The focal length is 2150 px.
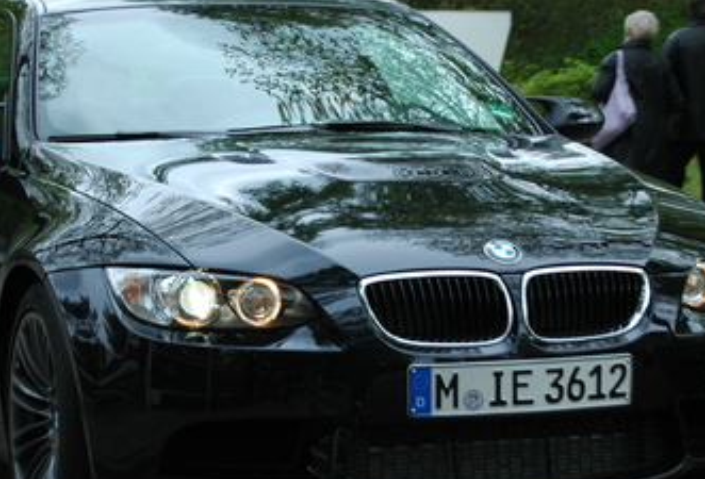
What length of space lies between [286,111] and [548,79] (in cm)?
3126

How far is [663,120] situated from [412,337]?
985 centimetres

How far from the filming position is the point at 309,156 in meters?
5.98

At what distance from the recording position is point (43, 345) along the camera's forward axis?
5719mm

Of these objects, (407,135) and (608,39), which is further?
(608,39)

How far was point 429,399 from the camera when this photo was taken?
5219 millimetres

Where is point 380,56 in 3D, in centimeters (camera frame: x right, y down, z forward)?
(9, -58, 688)

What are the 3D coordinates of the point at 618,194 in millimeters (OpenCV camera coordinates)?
(736, -123, 5971)

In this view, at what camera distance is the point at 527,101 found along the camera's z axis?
725 centimetres

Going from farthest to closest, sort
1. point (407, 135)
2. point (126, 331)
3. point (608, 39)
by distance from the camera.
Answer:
point (608, 39) → point (407, 135) → point (126, 331)

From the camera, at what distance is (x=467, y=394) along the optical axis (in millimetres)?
5233

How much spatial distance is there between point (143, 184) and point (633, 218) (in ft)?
4.31

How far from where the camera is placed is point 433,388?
522cm

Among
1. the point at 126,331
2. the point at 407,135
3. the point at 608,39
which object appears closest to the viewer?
the point at 126,331

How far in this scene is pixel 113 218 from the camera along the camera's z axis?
559 centimetres

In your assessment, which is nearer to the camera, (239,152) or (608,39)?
(239,152)

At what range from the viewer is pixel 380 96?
666 cm

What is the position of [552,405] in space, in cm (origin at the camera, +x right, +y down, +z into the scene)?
(50, 41, 532)

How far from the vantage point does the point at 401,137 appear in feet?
20.9

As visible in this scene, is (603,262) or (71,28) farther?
(71,28)

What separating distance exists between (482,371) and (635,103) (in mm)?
9763

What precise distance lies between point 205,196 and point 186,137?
0.69 meters

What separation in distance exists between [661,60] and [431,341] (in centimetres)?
992
